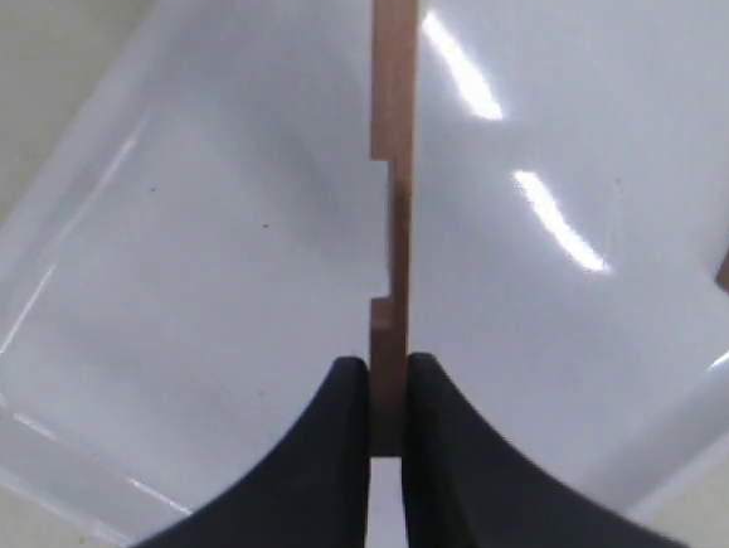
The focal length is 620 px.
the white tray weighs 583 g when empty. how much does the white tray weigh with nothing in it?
583 g

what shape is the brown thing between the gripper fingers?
it's long, thin and straight, with a rectangular notch cut into one side.

please estimate depth for the white tray at (212, 232)
Use cm. Just the number.
16.4

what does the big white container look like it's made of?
it looks like shiny, smooth plastic.

Find the distance between pixel (453, 355) and the camera. Use cm. Just the number.
18.2

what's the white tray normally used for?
holding or carrying things

